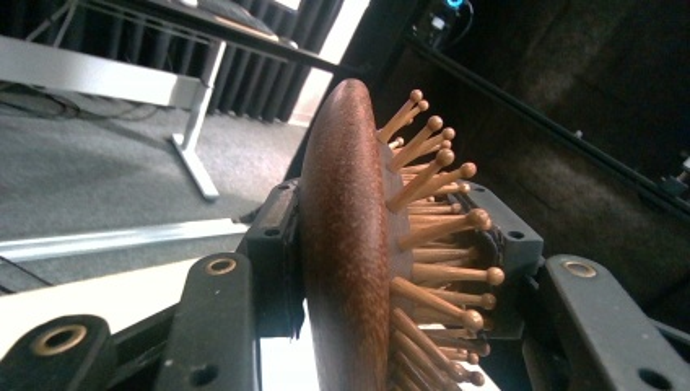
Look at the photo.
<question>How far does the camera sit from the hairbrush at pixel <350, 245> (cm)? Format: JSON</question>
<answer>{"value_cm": 6.9}</answer>
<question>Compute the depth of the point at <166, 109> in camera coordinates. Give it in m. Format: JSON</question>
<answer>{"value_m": 2.018}</answer>
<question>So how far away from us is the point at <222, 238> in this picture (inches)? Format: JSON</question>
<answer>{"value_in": 56.3}</answer>
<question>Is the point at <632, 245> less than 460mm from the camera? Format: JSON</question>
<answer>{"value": false}</answer>
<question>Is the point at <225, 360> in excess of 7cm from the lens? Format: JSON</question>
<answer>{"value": false}</answer>
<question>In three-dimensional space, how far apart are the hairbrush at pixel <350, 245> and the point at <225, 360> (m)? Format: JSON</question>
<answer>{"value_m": 0.030}</answer>
